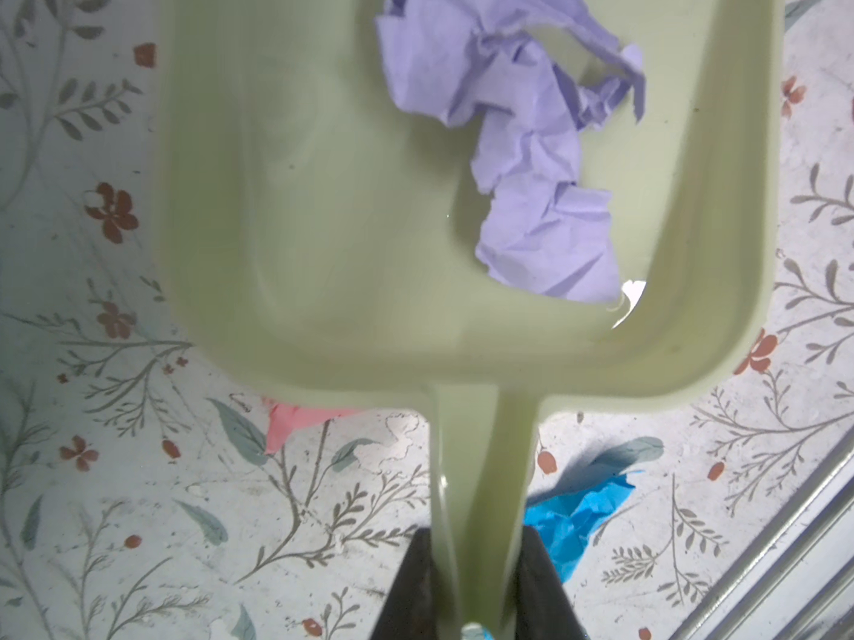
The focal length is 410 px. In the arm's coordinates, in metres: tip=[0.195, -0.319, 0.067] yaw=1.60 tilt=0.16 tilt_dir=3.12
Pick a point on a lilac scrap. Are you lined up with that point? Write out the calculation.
Lilac scrap: pixel (555, 264)
Where the gripper would land: (470, 554)
Error right in the picture ≈ 0.022 m
Error up in the picture ≈ 0.058 m
Picture right, in the arm's axes = (cos(yaw), sin(yaw)) = (cos(1.60), sin(1.60)) = (-0.029, 1.000)
Picture up, in the arm's axes = (-sin(yaw), cos(yaw)) = (-1.000, -0.029)
Move = error right × picture right + error up × picture up = 0.022 × (-0.029, 1.000) + 0.058 × (-1.000, -0.029) = (-0.059, 0.020) m
New position = tip + move = (0.195, -0.319) + (-0.059, 0.020) = (0.136, -0.299) m
Length of the move = √((-0.059)² + 0.020²) = 0.062 m
Lined up (within 0.02 m)? 0.062 ≥ 0.02, so no
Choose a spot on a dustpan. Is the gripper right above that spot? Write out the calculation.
Dustpan: pixel (321, 205)
Where the gripper would land: (470, 554)
Error right in the picture ≈ -0.037 m
Error up in the picture ≈ 0.071 m
Picture right, in the arm's axes = (cos(yaw), sin(yaw)) = (cos(1.60), sin(1.60)) = (-0.029, 1.000)
Picture up, in the arm's axes = (-sin(yaw), cos(yaw)) = (-1.000, -0.029)
Move = error right × picture right + error up × picture up = -0.037 × (-0.029, 1.000) + 0.071 × (-1.000, -0.029) = (-0.070, -0.039) m
New position = tip + move = (0.195, -0.319) + (-0.070, -0.039) = (0.125, -0.358) m
Length of the move = √((-0.070)² + (-0.039)²) = 0.080 m
Lined up (within 0.02 m)? 0.080 ≥ 0.02, so no
